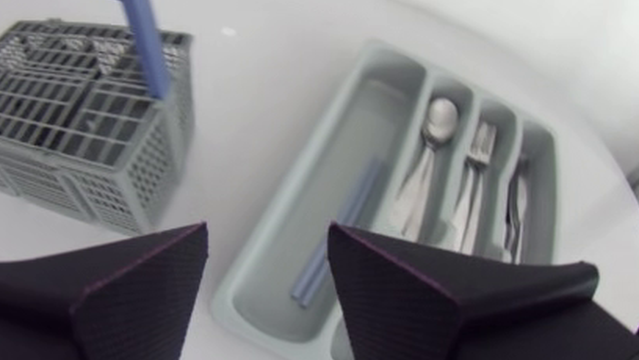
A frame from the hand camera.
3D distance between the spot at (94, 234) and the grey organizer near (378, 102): 0.35 m
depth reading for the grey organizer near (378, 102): 0.43 m
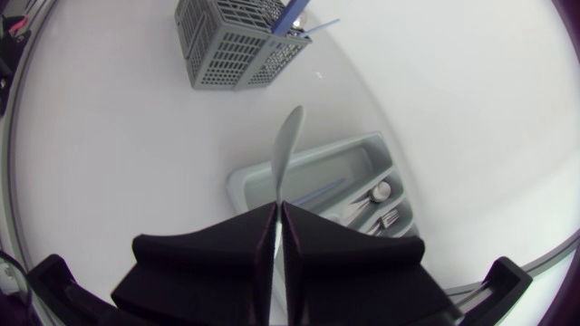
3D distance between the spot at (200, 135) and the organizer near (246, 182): 0.09 m
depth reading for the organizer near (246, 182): 0.22 m
